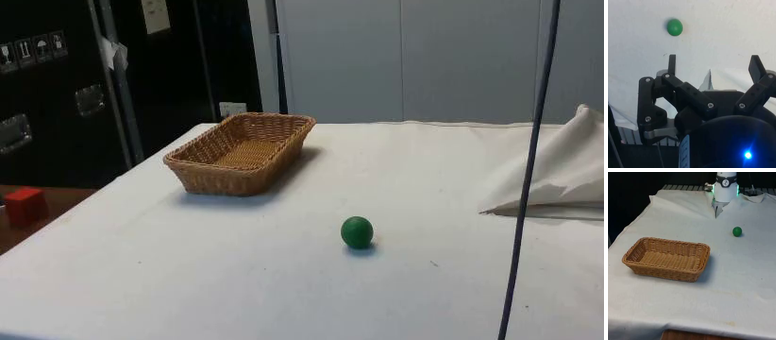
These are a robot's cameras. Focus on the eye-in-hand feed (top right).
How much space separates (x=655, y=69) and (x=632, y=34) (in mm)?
141

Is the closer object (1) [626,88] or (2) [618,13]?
(2) [618,13]

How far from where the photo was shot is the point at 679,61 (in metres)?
0.67

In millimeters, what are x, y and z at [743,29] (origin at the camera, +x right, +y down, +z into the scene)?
(140, -149, 590)

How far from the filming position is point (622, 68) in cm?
69.7

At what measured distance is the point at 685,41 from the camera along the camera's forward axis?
620 millimetres

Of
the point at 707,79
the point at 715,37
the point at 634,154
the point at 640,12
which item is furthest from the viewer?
the point at 634,154

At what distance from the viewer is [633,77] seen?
727mm

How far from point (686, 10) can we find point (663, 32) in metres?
0.09

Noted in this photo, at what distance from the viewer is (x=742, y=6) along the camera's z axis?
21.48 inches

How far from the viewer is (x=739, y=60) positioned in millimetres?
666

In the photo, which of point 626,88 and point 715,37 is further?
point 626,88

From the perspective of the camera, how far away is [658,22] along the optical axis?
1.895ft

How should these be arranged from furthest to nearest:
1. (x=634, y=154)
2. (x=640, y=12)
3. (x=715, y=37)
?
(x=634, y=154) → (x=715, y=37) → (x=640, y=12)

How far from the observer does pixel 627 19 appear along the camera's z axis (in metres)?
0.57

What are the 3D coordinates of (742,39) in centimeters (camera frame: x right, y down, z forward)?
(14.3, -12.7, 61.3)

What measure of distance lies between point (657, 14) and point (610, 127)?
0.59m

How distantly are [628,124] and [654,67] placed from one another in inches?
13.41

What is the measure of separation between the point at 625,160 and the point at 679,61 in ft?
1.96

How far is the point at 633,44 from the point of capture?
62.9 centimetres

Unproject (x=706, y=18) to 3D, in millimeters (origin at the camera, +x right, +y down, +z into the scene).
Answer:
(37, -173, 568)

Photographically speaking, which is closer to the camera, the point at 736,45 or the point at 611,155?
the point at 736,45

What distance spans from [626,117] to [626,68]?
27.9 cm
